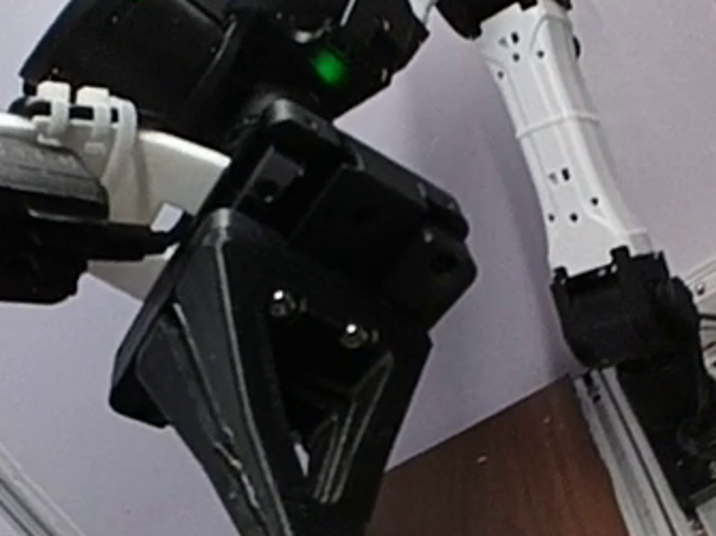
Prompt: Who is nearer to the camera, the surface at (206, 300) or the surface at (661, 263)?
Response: the surface at (206, 300)

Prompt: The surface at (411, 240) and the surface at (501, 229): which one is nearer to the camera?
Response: the surface at (411, 240)

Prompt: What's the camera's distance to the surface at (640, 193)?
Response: approx. 669 millimetres

